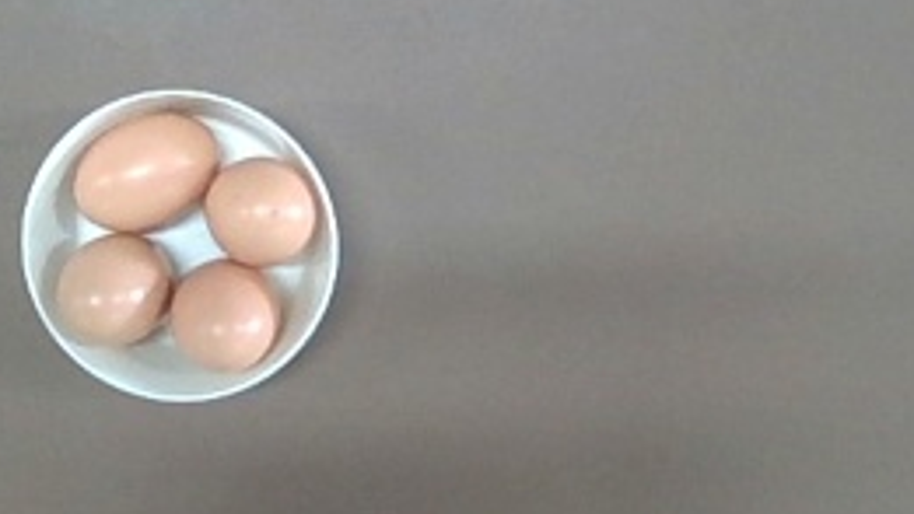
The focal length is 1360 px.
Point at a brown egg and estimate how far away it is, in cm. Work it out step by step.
Pixel: (148, 169)
Endpoints: (75, 171), (215, 171)
Size in pixels = 215 − 75 = 140 px
Real size ≈ 5.3 cm
Depth = focal length × real size ÷ size in pixels = 1360 × 5.3 ÷ 140 = 51.5 cm
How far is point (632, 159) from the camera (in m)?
0.551
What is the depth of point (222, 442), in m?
0.571
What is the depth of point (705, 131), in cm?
54.9
